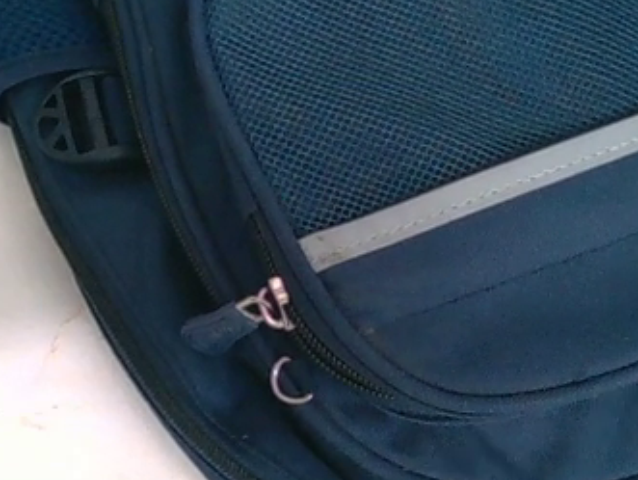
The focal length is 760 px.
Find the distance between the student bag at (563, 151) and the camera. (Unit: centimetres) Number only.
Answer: 20.1
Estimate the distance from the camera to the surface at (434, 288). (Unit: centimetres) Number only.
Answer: 18.9
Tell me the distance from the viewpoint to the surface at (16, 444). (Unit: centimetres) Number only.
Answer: 23.8
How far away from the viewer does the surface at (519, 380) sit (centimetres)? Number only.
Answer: 18.7
